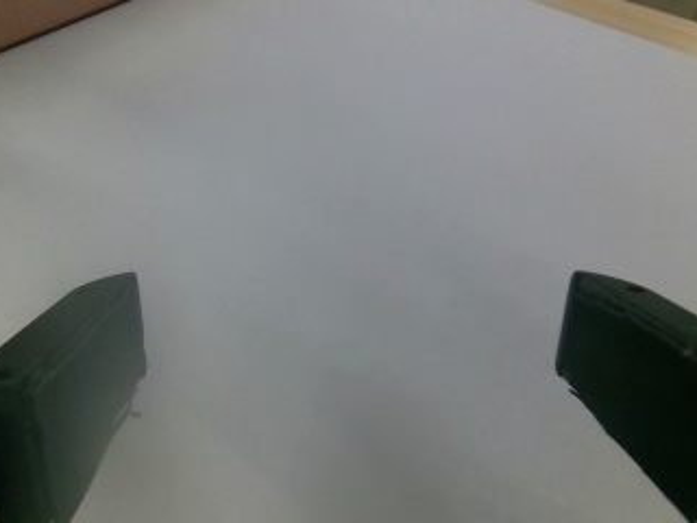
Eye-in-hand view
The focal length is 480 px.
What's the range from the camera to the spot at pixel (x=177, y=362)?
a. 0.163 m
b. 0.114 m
a. 0.163 m
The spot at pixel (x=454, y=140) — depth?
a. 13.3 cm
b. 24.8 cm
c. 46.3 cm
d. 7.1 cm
b. 24.8 cm
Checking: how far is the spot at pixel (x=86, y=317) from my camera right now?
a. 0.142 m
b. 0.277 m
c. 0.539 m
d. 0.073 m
d. 0.073 m
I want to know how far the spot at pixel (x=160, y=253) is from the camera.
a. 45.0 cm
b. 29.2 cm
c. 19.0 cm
c. 19.0 cm
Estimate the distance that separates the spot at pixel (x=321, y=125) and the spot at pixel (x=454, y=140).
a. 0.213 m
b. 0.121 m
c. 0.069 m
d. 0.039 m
c. 0.069 m
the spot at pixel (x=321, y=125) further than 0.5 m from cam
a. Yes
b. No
b. No
